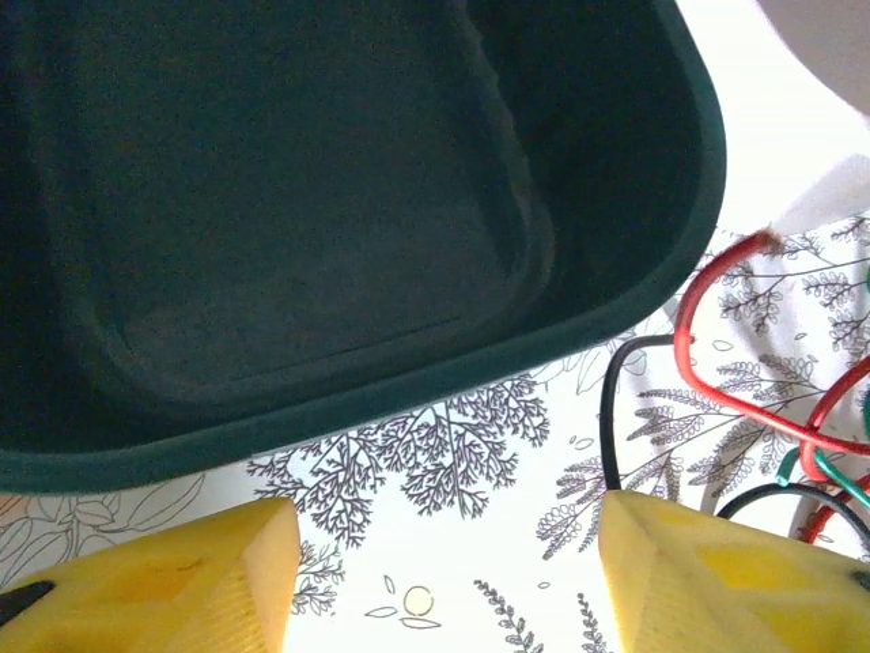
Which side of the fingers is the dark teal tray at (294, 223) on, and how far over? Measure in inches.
1.7 inches to the left
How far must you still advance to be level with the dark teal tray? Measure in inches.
approx. 3.2 inches
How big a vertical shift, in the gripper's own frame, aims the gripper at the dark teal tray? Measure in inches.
1.3 inches up
